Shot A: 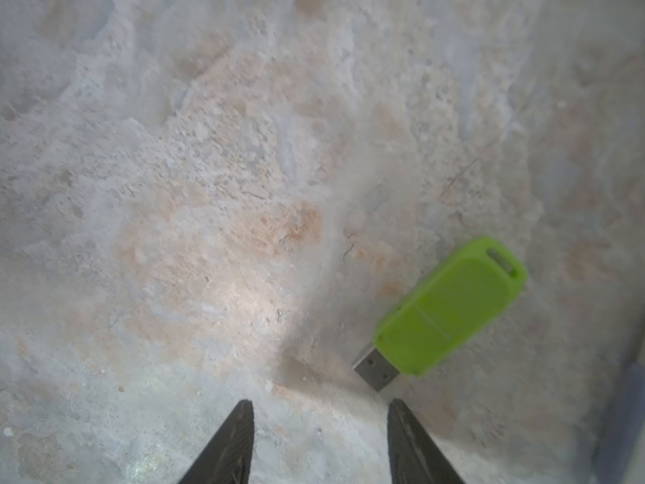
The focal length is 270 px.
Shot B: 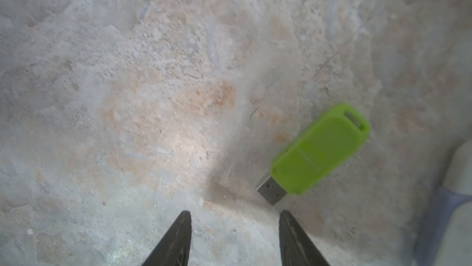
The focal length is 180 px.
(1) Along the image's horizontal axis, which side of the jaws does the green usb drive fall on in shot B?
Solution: right
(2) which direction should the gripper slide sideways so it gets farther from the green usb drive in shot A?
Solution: left
